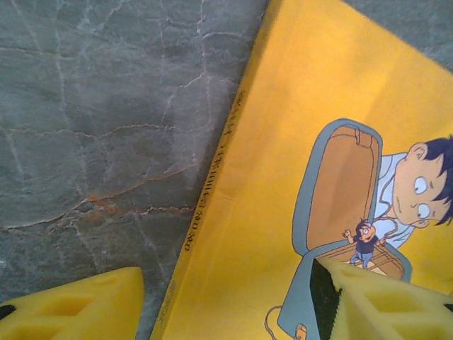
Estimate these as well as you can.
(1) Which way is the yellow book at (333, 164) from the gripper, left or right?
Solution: right
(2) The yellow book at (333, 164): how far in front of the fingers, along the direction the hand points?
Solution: 2.6 cm
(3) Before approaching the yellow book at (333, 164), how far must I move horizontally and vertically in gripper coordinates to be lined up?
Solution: right: 4.0 cm / up: 2.9 cm
